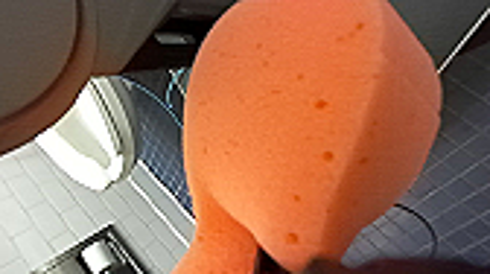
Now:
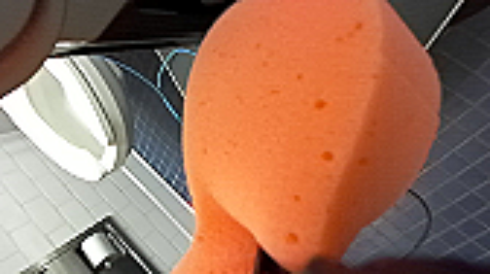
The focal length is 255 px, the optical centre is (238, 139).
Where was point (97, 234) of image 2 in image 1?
[98, 243]
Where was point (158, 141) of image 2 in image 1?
[164, 151]
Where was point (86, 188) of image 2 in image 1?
[90, 196]
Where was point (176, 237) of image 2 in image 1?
[177, 248]
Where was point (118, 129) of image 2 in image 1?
[126, 141]
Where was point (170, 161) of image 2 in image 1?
[174, 172]
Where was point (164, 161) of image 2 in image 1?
[168, 172]
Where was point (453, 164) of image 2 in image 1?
[460, 189]
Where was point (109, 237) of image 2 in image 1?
[109, 245]
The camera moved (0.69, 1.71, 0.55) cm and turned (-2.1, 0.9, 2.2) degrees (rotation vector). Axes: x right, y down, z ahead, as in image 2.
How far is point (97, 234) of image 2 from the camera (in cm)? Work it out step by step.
Match in image 1: (98, 243)
Lens distortion: small
With the camera's turn undone = (98, 243) rotated by (2.1, -0.9, -2.2) degrees = (99, 238)
Parallax in y = 238 - 234 = 4 px, too small to triangulate
Depth ≈ 106.2 cm
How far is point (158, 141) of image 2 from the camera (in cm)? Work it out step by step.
Match in image 1: (164, 151)
Lens distortion: small
With the camera's turn undone = (164, 151) rotated by (2.1, -0.9, -2.2) degrees = (160, 145)
Parallax in y = 145 - 141 = 4 px, too small to triangulate
Depth ≈ 115.7 cm
